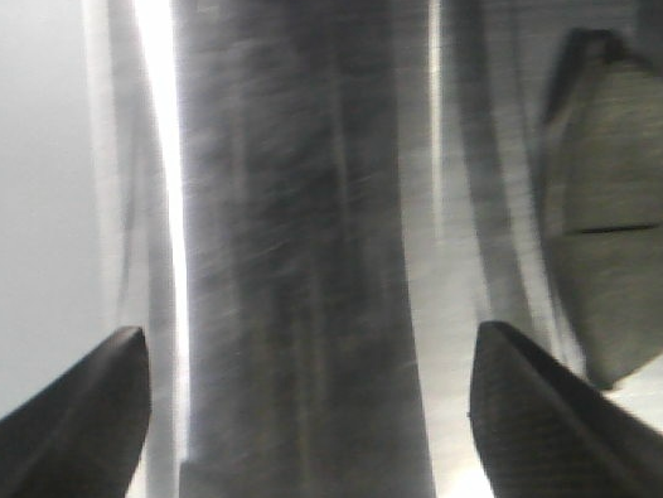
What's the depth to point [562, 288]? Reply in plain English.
It's roughly 22.2 centimetres from the lens.

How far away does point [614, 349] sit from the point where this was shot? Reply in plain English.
The camera is 22.4 centimetres from point [614, 349].

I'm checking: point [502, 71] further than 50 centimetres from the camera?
No.

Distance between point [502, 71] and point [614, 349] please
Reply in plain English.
My estimate is 10.6 centimetres.

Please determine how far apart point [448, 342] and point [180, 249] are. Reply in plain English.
I'd say 10.2 centimetres.

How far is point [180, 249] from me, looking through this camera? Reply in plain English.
Approximately 22.2 centimetres.

